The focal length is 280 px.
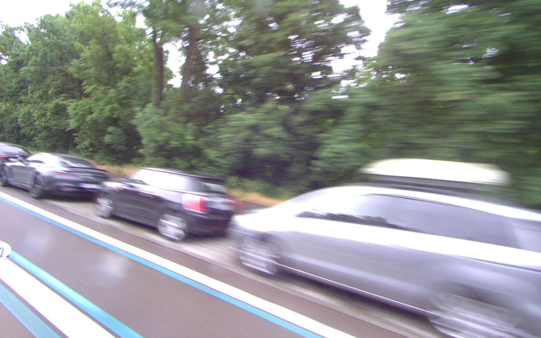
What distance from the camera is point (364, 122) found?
912 cm

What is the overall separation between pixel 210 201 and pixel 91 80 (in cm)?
2074

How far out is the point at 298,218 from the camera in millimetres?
4122

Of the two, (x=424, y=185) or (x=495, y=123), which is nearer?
(x=424, y=185)

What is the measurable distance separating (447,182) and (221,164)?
13.3 meters

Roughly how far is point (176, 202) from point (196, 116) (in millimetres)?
13565

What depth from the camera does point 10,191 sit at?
8998 mm

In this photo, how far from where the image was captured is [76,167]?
8.38 metres

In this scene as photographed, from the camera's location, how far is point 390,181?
3.94 m

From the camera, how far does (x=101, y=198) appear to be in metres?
6.83

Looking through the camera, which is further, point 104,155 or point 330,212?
point 104,155

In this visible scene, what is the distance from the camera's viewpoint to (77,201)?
346 inches

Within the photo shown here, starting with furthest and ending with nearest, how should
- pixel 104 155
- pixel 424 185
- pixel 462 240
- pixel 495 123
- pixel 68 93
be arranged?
pixel 68 93 → pixel 104 155 → pixel 495 123 → pixel 424 185 → pixel 462 240

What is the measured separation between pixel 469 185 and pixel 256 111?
33.8ft

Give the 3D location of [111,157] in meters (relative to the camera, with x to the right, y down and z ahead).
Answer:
(-11.85, -1.35, 20.54)

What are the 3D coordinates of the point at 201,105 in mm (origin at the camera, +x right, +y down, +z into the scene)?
(-4363, -4254, 17351)

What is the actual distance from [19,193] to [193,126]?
354 inches

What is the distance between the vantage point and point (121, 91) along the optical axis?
18.7 m

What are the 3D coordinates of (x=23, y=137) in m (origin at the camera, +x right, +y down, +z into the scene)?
(-27.71, -4.23, 31.01)

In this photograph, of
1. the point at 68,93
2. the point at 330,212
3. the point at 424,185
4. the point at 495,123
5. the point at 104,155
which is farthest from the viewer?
the point at 68,93

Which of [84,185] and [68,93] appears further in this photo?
[68,93]

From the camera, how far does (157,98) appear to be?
59.7 feet

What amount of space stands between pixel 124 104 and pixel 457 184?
2306 cm
